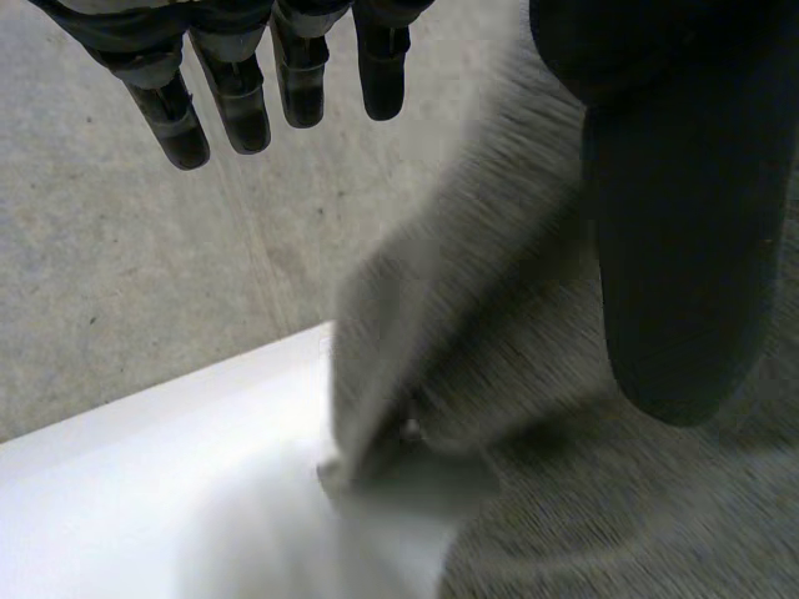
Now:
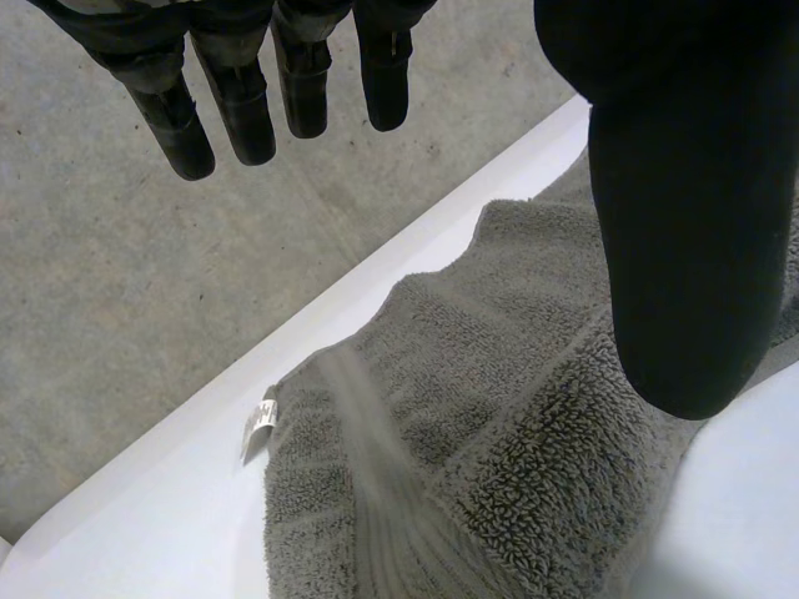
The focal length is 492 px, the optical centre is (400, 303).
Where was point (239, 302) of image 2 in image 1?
[135, 339]
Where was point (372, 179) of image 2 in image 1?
[330, 253]
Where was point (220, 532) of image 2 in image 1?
out of view
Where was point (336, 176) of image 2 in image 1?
[292, 238]
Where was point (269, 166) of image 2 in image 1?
[222, 206]
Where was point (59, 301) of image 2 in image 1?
out of view
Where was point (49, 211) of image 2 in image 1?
out of view
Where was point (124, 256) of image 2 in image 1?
[17, 249]
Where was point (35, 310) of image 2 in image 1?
out of view
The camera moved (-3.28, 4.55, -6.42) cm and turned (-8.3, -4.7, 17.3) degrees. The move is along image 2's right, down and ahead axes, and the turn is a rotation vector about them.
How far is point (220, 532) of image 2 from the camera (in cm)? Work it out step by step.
Same point in image 1: out of view, so can't triangulate
Depth ≈ 32.9 cm
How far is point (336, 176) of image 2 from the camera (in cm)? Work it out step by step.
Same point in image 1: (292, 238)
Lens distortion: small
Corrected for the turn = (292, 238) rotated by (8.3, 4.7, -17.3) degrees = (306, 196)
Disparity in x = 306 − 336 = -30 px
Pixels from centre = 306 − 400 = -94 px
Depth = (focal length × move right − pixels from centre × move ahead) / disparity = (492 × (-3.28) − (-94) × (-6.42)) / (-30) = (-1613.76 − 603.48) / (-30) = -2217.24 / (-30) = 73.9 cm
